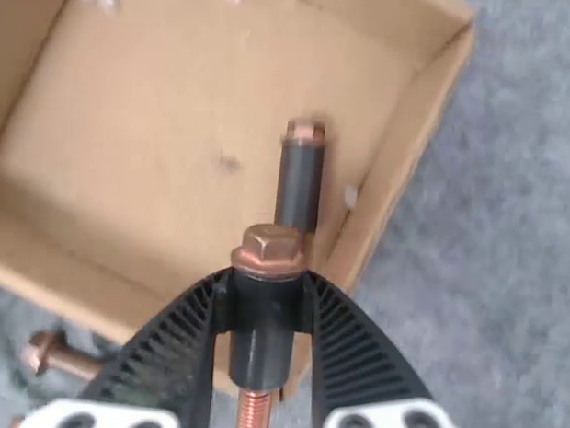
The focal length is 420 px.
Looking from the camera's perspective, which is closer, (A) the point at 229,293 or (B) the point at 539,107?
(A) the point at 229,293

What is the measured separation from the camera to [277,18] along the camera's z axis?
7.60 inches

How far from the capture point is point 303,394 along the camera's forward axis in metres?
0.192

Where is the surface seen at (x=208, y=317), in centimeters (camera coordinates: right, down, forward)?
(-1.9, 2.5, 10.2)

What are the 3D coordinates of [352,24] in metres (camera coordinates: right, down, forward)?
(0.031, -0.087, 0.191)

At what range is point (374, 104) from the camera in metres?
0.194

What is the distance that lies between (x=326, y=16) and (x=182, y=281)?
14.0cm

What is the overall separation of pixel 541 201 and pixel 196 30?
17.9cm

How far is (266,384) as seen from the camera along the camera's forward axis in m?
0.118

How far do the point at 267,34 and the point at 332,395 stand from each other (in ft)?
0.535

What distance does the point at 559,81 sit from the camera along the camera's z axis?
0.647 feet

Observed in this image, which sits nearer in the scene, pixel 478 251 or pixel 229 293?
pixel 229 293

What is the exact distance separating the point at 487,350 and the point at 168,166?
0.558 ft

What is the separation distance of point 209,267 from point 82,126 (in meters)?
0.088

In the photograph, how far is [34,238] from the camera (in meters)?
0.185

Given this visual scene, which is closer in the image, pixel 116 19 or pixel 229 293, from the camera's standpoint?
pixel 229 293

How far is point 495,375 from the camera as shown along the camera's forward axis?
0.195 m

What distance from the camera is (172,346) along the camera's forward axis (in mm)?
92

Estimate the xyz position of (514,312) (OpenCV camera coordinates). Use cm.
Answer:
(10.6, 4.5, 19.6)

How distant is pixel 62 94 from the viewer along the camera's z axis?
19.2 cm

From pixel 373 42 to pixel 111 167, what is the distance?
135 millimetres
